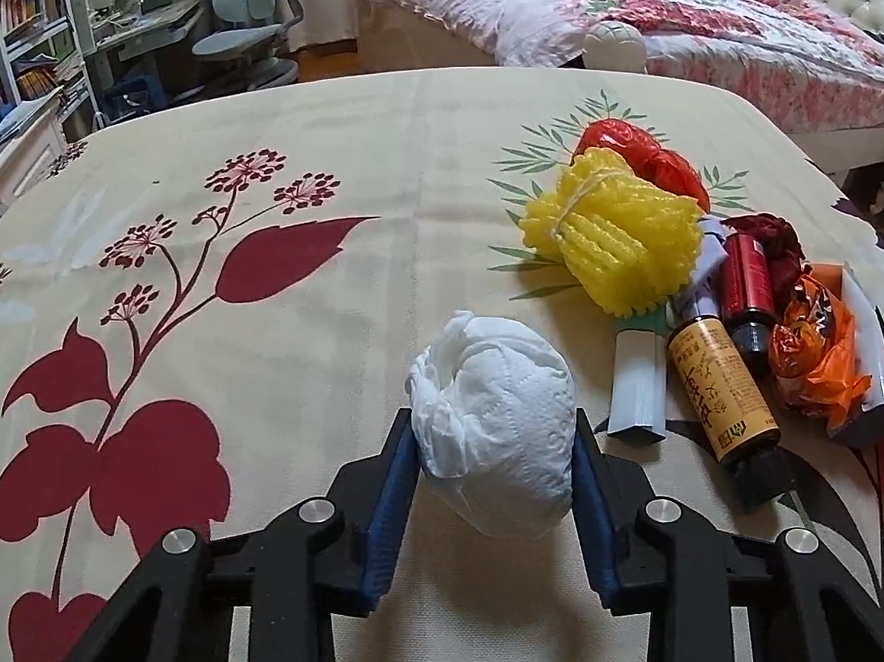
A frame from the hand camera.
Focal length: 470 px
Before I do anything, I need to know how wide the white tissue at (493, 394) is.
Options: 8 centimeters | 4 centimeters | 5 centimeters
4 centimeters
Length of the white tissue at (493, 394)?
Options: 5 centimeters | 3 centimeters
5 centimeters
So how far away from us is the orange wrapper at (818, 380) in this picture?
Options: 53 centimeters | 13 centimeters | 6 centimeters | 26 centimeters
13 centimeters
